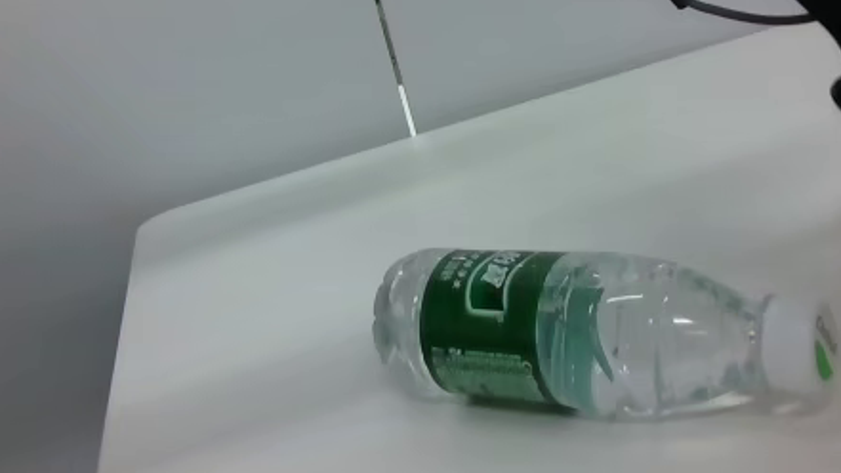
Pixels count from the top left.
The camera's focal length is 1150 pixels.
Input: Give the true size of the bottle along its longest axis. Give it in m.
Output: 0.182 meters.
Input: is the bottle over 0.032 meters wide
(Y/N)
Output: Y.
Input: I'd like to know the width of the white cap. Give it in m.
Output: 0.025 meters.
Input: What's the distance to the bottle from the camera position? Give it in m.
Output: 0.417 meters.
